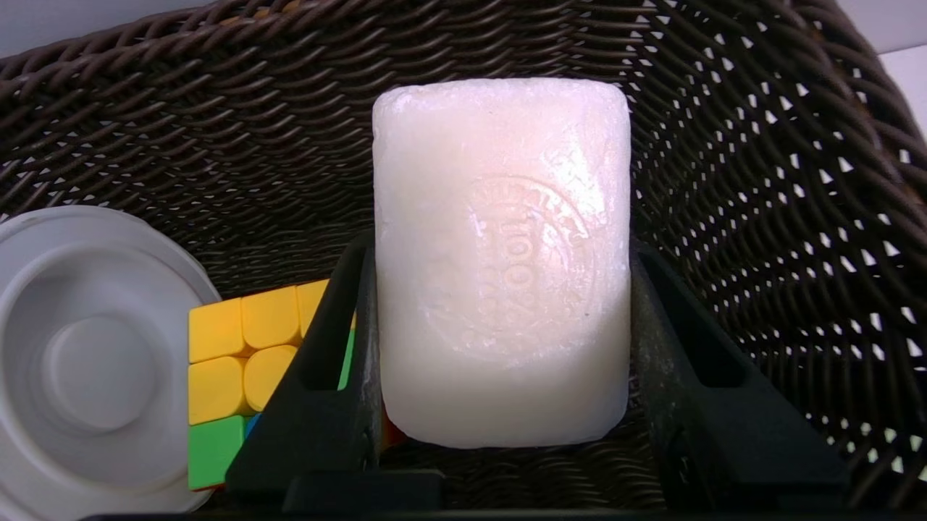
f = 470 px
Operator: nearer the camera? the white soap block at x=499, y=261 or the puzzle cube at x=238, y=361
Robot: the white soap block
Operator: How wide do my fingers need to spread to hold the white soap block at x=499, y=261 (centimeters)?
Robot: 6.1 centimeters
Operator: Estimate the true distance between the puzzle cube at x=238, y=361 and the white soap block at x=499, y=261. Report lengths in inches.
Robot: 3.6 inches
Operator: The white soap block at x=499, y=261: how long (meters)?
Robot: 0.087 meters
